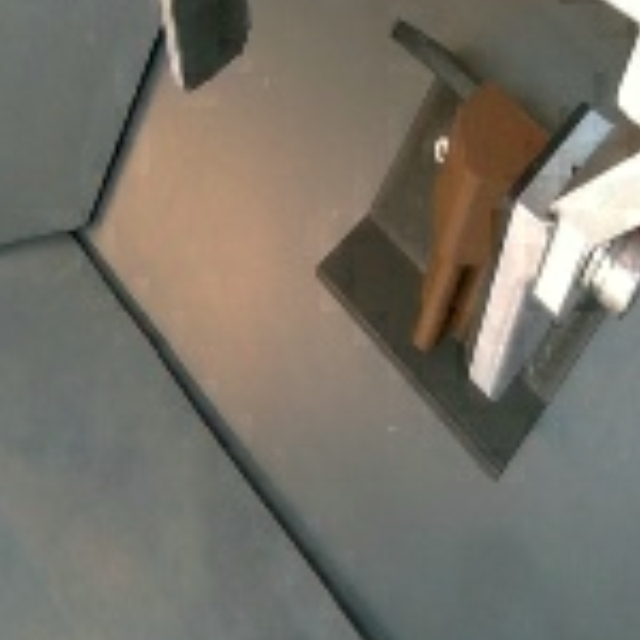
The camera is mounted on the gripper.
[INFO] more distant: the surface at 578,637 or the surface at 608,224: surface at 578,637
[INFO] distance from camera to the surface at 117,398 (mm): 434
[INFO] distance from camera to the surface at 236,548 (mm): 401
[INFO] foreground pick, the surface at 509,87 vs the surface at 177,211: surface at 509,87
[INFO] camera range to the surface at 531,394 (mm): 330
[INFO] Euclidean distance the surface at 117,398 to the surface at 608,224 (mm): 382
